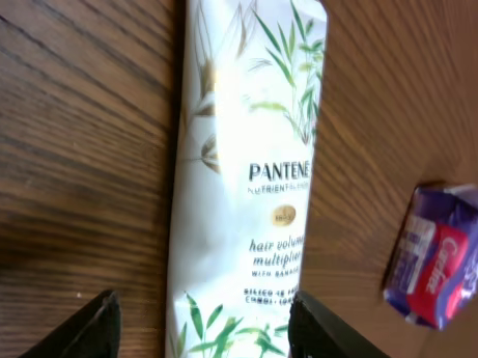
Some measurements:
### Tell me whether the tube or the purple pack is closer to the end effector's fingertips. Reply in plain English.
The tube sits closer.

